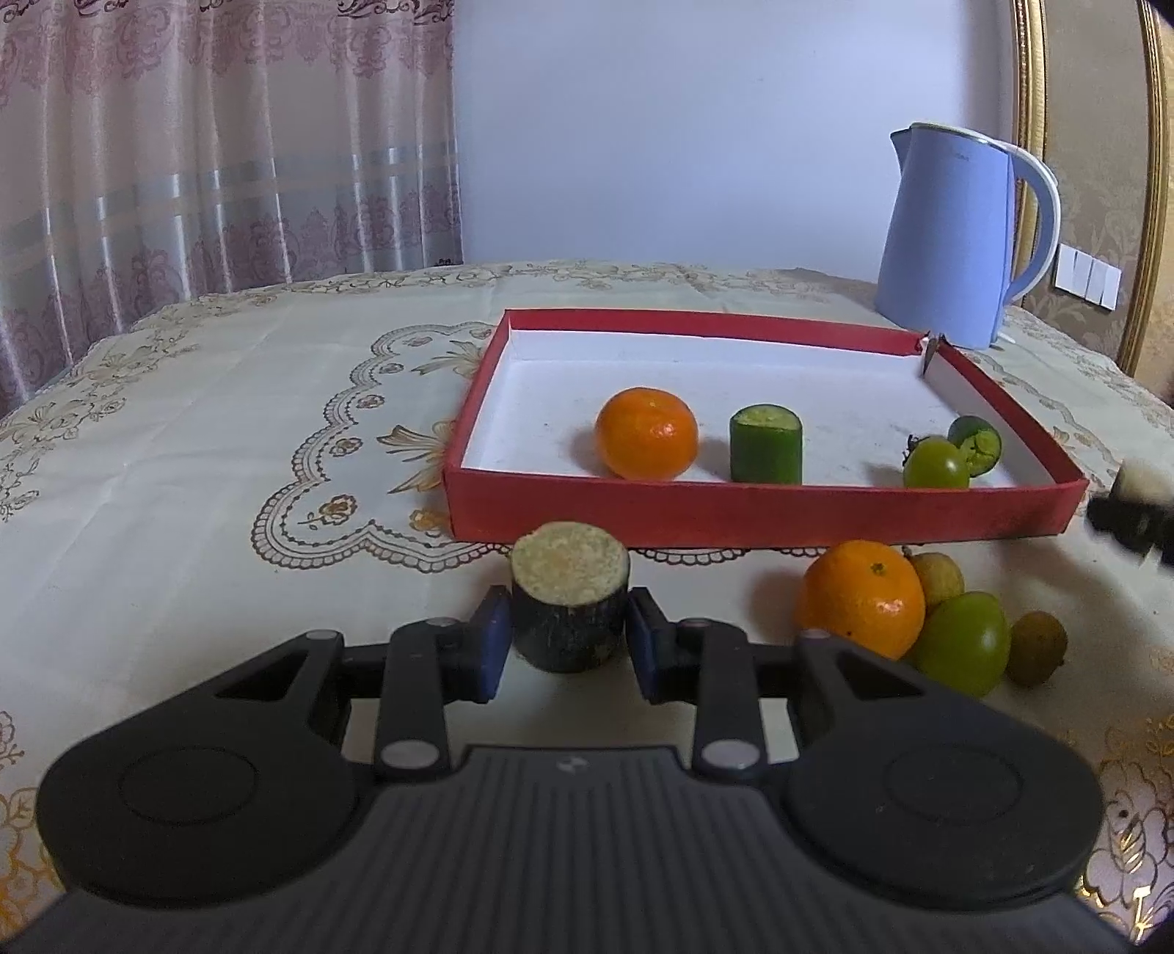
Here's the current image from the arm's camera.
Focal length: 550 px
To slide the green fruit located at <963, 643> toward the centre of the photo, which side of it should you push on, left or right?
Right.
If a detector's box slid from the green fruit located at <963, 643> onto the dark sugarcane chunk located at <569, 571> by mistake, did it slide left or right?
Left.
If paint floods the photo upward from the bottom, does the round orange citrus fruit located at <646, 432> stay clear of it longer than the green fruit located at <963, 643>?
Yes.
